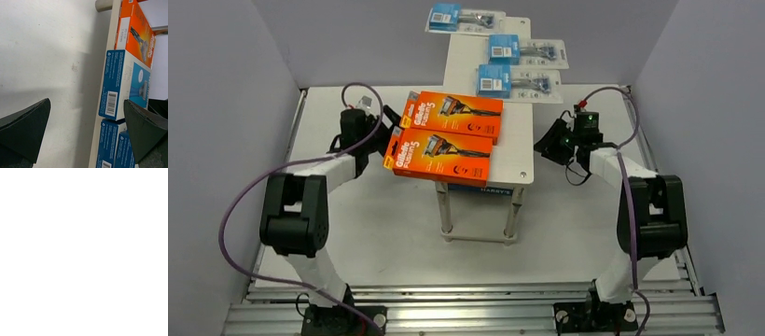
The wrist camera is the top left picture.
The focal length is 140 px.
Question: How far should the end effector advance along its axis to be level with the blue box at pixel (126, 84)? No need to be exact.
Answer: about 3 in

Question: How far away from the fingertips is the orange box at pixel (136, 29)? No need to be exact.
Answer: about 8 in

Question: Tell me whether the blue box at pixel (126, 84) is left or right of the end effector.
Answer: right

